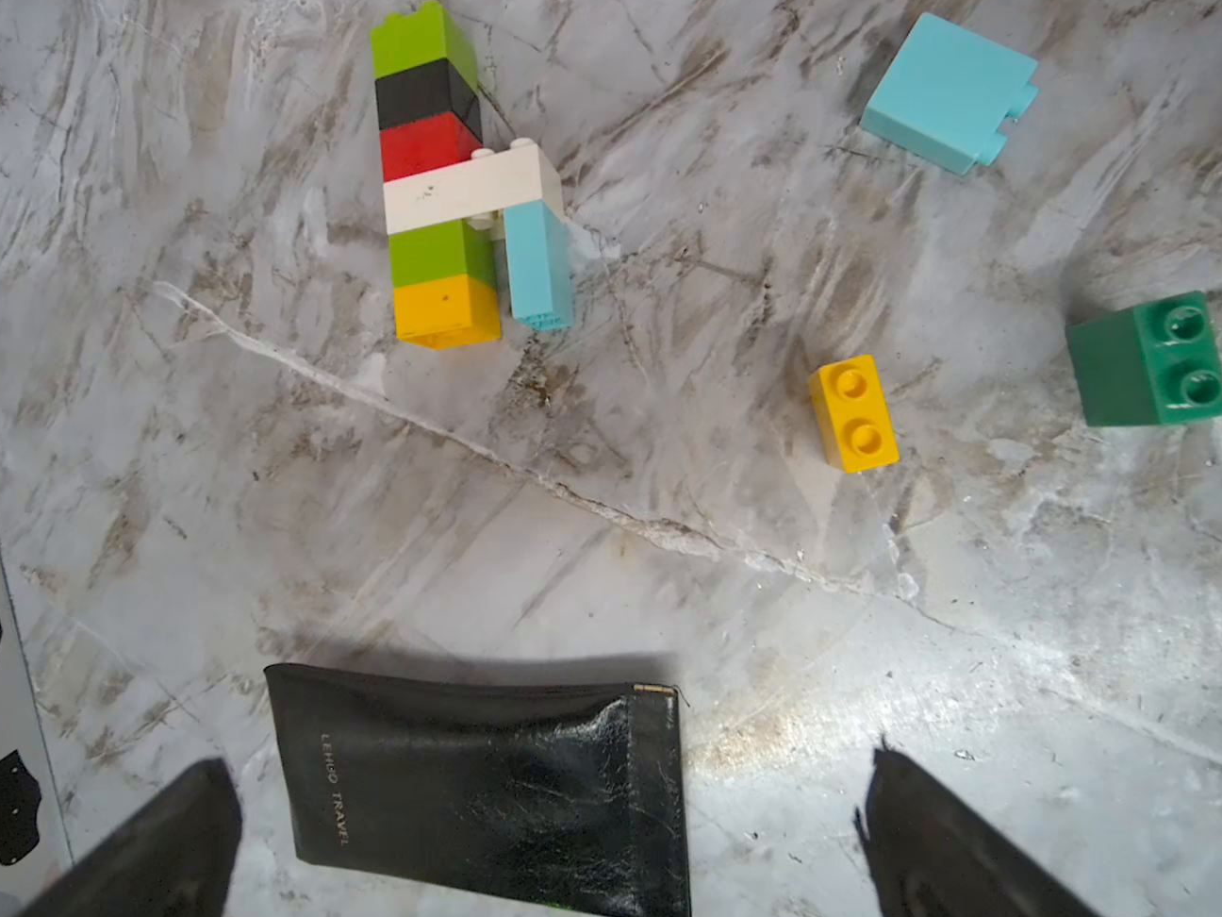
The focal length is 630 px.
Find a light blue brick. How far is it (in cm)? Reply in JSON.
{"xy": [948, 92], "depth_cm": 20.8}
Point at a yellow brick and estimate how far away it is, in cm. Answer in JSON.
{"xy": [855, 413], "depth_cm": 19.5}
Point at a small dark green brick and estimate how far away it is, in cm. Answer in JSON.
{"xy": [1147, 359], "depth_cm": 17.6}
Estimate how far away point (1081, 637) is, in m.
0.211
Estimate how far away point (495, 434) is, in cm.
27.2
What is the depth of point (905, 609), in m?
0.226
